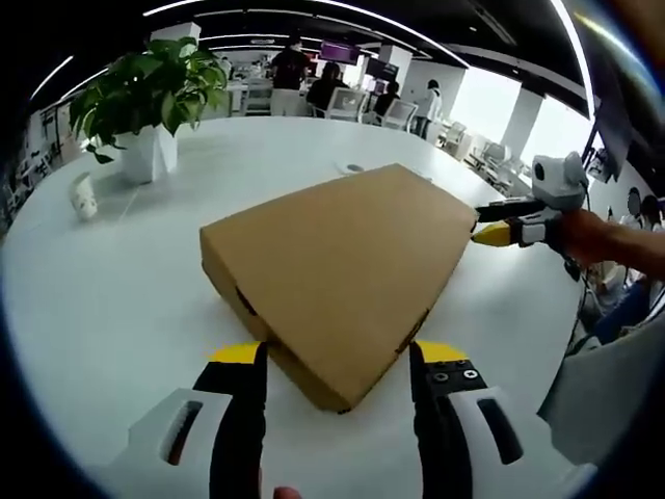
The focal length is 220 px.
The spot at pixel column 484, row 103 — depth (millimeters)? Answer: The spot at pixel column 484, row 103 sits about 3446 mm away.
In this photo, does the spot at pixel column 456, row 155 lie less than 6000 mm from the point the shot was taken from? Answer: Yes.
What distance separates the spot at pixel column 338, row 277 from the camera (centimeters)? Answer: It's about 13.6 cm away.
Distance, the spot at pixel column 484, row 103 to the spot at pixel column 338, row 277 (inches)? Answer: Roughly 228.6 in.
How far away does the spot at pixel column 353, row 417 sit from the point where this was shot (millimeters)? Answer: Roughly 147 mm from the viewpoint.
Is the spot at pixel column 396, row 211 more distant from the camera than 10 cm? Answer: Yes.
